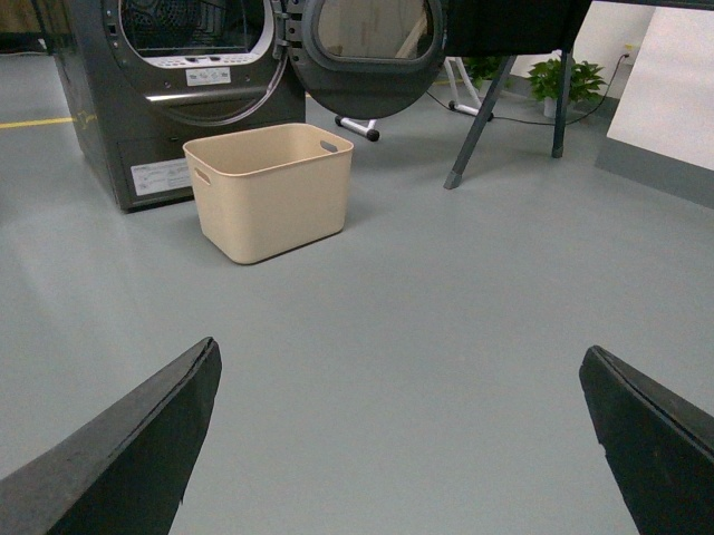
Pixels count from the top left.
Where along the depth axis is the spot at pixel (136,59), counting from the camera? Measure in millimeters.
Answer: approx. 1061 mm
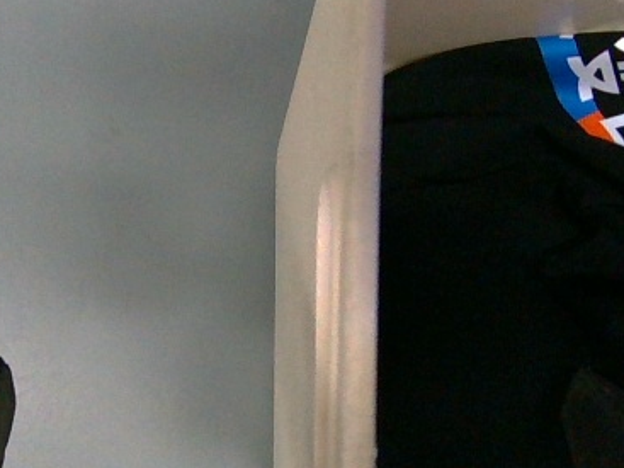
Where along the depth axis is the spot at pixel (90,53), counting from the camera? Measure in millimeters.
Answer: approx. 300 mm
